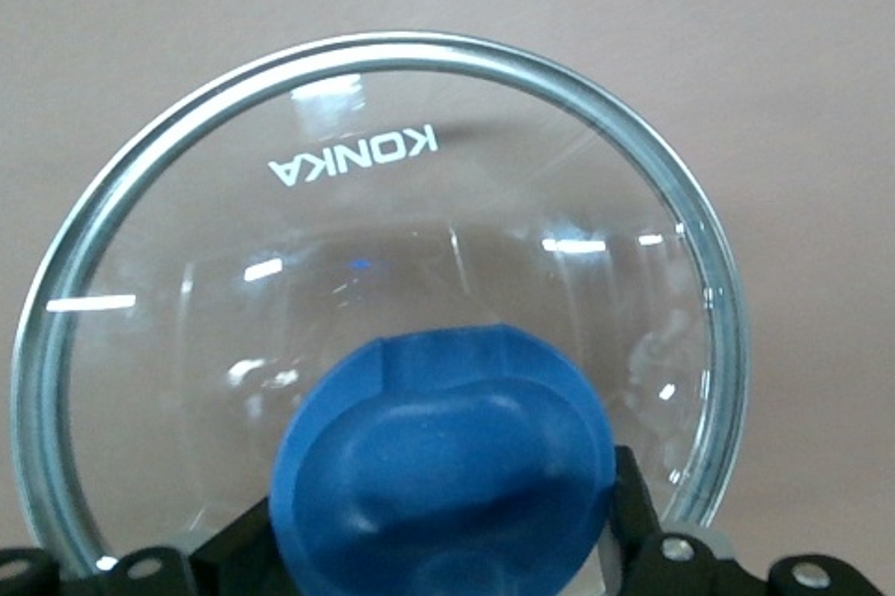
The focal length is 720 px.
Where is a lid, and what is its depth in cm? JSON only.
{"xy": [325, 153], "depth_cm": 24.7}
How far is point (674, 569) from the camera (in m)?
0.108
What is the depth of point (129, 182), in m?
0.157
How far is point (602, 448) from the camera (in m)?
0.133
